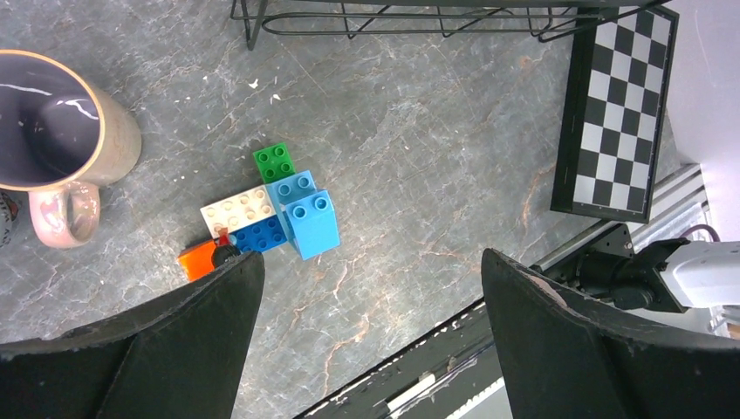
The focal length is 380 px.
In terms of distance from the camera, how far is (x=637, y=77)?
53.1cm

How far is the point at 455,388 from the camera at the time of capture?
49.8 centimetres

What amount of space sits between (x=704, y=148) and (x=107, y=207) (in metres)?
0.864

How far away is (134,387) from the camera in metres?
0.069

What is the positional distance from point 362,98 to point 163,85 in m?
0.201

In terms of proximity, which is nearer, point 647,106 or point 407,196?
point 407,196

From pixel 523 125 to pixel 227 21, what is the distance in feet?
1.255

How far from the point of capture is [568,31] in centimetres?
50.0

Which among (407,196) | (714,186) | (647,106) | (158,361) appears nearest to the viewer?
(158,361)

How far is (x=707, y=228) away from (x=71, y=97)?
91.9cm

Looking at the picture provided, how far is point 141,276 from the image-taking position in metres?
0.363

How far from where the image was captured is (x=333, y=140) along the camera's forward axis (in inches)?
16.56

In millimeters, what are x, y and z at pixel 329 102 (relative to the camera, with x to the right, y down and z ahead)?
(-51, -119, 416)

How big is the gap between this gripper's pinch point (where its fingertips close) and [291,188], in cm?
16.0

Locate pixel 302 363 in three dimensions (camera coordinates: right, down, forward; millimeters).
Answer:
(-84, 173, 426)

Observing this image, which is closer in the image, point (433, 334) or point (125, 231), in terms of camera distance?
point (125, 231)

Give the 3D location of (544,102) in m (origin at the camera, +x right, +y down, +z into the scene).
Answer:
(0.234, -0.151, 0.522)

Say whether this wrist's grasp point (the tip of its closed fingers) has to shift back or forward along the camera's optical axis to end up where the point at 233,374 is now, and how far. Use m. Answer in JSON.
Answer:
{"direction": "back", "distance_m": 0.034}

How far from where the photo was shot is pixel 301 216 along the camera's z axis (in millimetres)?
259

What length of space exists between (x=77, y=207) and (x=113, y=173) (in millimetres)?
43

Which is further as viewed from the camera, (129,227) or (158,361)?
(129,227)

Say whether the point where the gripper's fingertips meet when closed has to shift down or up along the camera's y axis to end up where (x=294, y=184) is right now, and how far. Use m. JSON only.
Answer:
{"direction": "up", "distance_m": 0.039}

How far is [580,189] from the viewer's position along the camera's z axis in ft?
1.666

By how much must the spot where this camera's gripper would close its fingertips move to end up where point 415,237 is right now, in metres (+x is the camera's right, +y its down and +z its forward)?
(0.051, 0.015, 0.317)

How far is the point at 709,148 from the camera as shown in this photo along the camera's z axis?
24.77 inches

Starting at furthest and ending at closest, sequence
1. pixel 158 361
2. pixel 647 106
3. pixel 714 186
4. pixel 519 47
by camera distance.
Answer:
pixel 714 186, pixel 647 106, pixel 519 47, pixel 158 361

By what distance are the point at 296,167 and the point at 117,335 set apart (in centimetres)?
34.8
